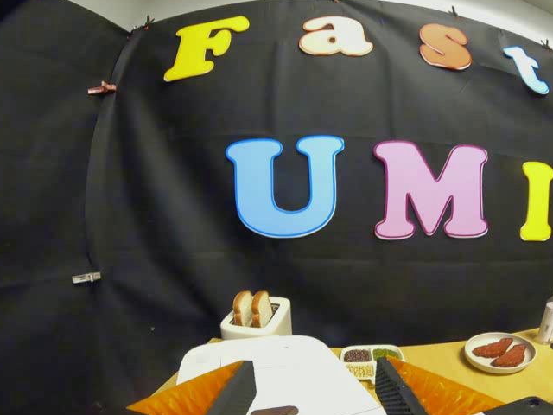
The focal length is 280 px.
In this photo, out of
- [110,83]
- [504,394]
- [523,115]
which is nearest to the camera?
[504,394]

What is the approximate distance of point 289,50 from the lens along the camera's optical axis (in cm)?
76.9

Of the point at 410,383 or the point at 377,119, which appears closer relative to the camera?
the point at 410,383

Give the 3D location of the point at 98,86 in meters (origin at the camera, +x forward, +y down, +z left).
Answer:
(0.793, -0.537, 0.678)

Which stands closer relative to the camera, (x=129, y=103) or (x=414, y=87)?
(x=414, y=87)

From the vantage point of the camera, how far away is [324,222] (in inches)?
29.12

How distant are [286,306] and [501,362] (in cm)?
56.7

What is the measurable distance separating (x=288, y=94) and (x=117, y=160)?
2.025ft

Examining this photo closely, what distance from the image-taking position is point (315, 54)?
2.478 ft

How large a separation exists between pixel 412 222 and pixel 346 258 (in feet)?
0.719

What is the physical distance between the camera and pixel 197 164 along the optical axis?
80.3cm

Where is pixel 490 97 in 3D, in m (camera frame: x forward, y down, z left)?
(0.655, -0.454, -0.691)

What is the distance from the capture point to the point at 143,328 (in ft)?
2.689

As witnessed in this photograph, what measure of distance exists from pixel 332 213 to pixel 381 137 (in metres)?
0.286

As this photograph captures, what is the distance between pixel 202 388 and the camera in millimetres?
95

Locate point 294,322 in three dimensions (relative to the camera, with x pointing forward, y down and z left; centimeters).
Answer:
(74.0, 38.0, -4.6)

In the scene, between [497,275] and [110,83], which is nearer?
[497,275]

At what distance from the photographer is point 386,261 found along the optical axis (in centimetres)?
70.5

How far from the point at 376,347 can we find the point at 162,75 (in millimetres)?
1193

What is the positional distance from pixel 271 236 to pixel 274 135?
325mm

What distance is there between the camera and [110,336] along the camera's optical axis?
763mm

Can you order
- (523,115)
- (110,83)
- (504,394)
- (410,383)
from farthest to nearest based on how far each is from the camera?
(110,83) → (523,115) → (504,394) → (410,383)

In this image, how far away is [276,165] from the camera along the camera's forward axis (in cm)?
76.5
